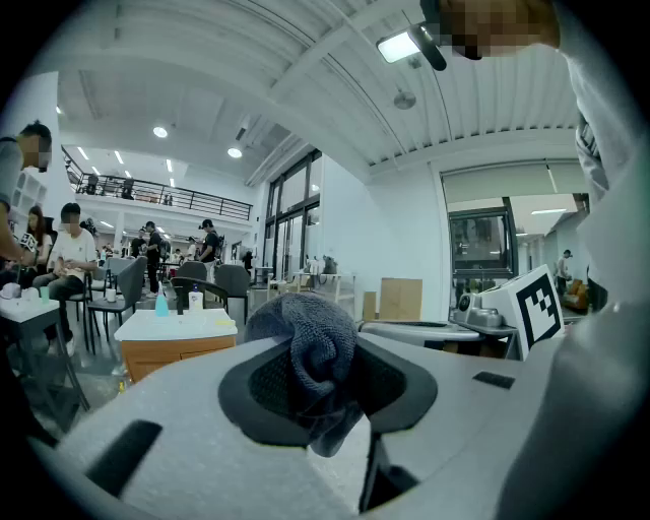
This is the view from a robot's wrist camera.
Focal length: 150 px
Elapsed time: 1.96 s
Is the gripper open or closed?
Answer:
The gripper appears closed on the fabric it is holding.
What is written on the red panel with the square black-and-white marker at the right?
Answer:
The panel with the square marker is white, not red, and it shows only a blocky black-and-white pattern.
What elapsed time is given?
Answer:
1.96 s
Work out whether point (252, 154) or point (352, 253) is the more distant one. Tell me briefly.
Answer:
I think point (252, 154).
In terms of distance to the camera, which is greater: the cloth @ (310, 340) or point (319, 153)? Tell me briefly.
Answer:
Point (319, 153) sits farther back.
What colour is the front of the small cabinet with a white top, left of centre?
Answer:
Orange-brown
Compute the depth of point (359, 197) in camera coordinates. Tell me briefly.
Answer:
Maybe 8.8 ft.
